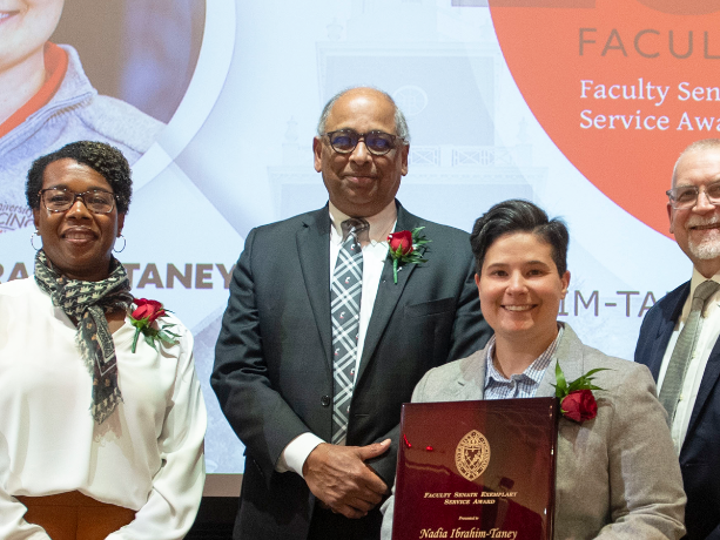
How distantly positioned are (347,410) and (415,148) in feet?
5.50

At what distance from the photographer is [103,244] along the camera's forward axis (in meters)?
2.69

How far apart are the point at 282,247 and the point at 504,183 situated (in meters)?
1.43

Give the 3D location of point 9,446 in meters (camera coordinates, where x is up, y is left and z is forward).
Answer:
(-0.41, 0.80, 2.45)

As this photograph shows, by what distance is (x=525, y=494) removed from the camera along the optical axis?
1.89 m

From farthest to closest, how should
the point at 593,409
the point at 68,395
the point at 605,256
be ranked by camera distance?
the point at 605,256
the point at 68,395
the point at 593,409

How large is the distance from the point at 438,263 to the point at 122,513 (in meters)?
1.04

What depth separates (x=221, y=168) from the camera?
13.8 feet

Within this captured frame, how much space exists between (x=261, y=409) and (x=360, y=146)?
778mm

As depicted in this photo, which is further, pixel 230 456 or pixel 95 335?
pixel 230 456

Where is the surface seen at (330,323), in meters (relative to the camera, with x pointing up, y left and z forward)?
(-0.15, 0.08, 2.79)

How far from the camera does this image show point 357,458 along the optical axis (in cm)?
251

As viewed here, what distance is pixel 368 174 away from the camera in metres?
2.82

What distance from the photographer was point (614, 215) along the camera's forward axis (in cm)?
396

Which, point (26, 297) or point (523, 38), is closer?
point (26, 297)

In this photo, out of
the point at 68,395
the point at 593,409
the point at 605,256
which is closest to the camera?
the point at 593,409

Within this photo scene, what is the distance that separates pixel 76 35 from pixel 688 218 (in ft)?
9.66

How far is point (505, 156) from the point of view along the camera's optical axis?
4053mm

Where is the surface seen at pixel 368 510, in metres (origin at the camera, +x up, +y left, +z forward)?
(-0.62, -0.02, 2.55)

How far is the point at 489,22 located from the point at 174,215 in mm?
1549

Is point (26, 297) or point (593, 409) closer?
point (593, 409)

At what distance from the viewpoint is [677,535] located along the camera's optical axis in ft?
6.20

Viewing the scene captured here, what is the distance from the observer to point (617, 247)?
13.0 feet
